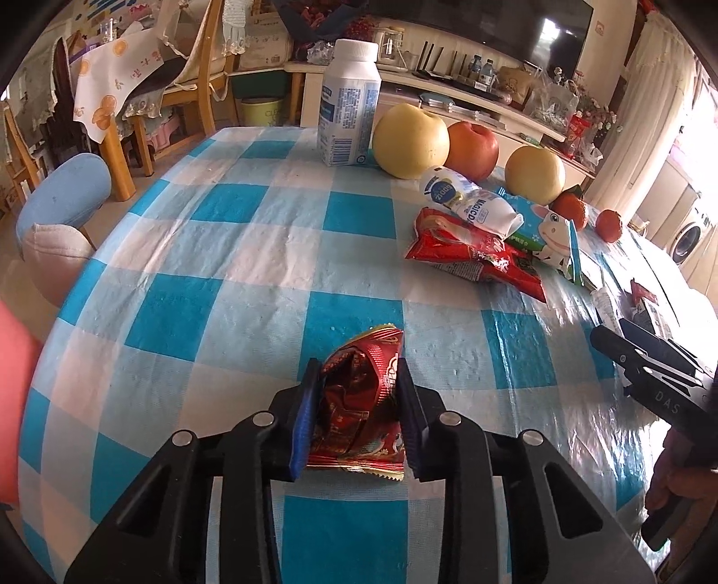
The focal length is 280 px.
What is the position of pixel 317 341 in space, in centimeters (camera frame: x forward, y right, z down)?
(14.5, -2.3, 2.3)

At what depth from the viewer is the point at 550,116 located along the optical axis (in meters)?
0.958

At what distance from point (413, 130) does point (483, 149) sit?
9.0cm

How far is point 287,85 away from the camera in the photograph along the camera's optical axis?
3.275 feet

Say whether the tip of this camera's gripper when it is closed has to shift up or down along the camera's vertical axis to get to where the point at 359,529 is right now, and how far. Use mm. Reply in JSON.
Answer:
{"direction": "down", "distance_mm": 67}

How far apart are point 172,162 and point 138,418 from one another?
1536 millimetres

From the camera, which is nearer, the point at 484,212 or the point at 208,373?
the point at 208,373

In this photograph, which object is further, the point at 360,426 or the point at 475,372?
the point at 475,372

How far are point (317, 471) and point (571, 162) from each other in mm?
1800

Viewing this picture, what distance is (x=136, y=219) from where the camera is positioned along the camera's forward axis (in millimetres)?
176

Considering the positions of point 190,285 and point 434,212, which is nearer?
point 190,285

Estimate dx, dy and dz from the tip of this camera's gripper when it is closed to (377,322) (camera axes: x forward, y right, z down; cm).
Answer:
(2.7, 1.0, -2.0)

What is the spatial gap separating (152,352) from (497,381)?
0.657 ft

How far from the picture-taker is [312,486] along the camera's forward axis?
0.328 ft

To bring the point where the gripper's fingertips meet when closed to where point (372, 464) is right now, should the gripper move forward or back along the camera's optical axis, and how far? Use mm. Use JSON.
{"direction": "back", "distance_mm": 34}

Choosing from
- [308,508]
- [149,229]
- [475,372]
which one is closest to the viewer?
[308,508]

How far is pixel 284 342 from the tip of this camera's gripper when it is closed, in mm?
43

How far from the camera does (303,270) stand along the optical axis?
0.566 feet

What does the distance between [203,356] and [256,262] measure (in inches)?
2.81

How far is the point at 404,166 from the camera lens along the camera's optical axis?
0.243 meters

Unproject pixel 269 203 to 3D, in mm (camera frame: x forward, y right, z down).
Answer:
(211, -75, -77)

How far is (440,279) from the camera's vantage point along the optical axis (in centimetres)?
18.6

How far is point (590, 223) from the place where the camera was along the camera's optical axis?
31.9 cm

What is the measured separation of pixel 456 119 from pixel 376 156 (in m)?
1.149

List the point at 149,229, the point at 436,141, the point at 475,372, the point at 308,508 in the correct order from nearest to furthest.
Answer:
1. the point at 308,508
2. the point at 475,372
3. the point at 149,229
4. the point at 436,141

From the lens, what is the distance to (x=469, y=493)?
0.047 metres

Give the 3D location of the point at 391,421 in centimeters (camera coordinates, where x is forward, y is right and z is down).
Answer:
(9.8, 1.2, 4.7)
